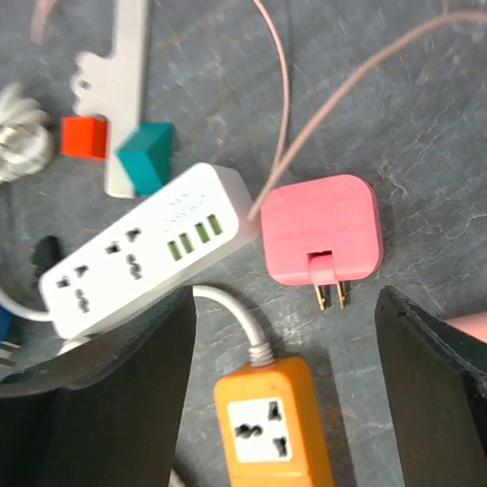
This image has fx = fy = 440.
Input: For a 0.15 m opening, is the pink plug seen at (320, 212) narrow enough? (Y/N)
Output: Y
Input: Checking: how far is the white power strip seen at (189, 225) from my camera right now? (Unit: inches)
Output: Estimated at 10.0 in.
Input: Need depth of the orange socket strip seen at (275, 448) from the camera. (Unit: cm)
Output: It's 23.5 cm away.
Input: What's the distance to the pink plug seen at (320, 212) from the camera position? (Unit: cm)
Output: 23.9 cm.
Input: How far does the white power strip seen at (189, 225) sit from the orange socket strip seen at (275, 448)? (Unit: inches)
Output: Roughly 5.2 in in a straight line.
